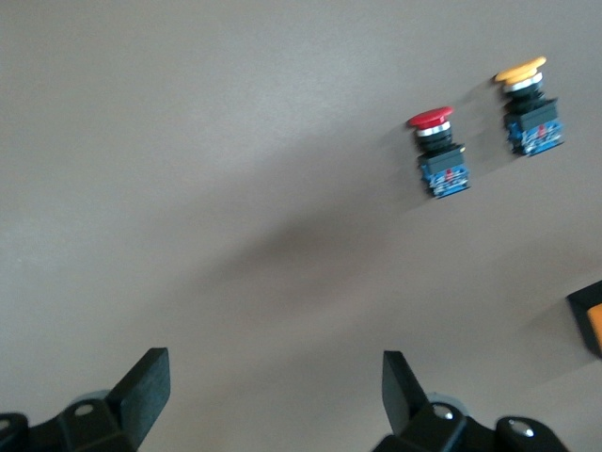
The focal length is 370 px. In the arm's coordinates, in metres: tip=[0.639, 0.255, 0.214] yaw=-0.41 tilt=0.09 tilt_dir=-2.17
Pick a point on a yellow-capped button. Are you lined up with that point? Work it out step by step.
Yellow-capped button: at (528, 104)
Going straight down, the gripper lands at: (294, 241)
Offset right in the picture: about 0.213 m
Offset up in the picture: about 0.131 m
Picture right, in the arm's axes = (cos(yaw), sin(yaw)) = (cos(-0.41), sin(-0.41)) = (0.917, -0.399)
Picture up, in the arm's axes = (-sin(yaw), cos(yaw)) = (0.399, 0.917)
Move = offset right * picture right + offset up * picture up = 0.213 * (0.917, -0.399) + 0.131 * (0.399, 0.917) = (0.248, 0.035) m
Target = tip + move = (0.639, 0.255) + (0.248, 0.035) = (0.887, 0.290) m
Distance to move = sqrt(0.248^2 + 0.035^2) = 0.250 m
Lined up (within 0.02 m)? 0.250 >= 0.02, so no
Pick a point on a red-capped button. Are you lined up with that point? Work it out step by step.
Red-capped button: at (438, 155)
Going straight down, the gripper lands at: (294, 241)
Offset right in the picture: about 0.134 m
Offset up in the picture: about 0.086 m
Picture right, in the arm's axes = (cos(yaw), sin(yaw)) = (cos(-0.41), sin(-0.41)) = (0.917, -0.399)
Picture up, in the arm's axes = (-sin(yaw), cos(yaw)) = (0.399, 0.917)
Move = offset right * picture right + offset up * picture up = 0.134 * (0.917, -0.399) + 0.086 * (0.399, 0.917) = (0.157, 0.025) m
Target = tip + move = (0.639, 0.255) + (0.157, 0.025) = (0.796, 0.280) m
Distance to move = sqrt(0.157^2 + 0.025^2) = 0.159 m
Lined up (within 0.02 m)? 0.159 >= 0.02, so no
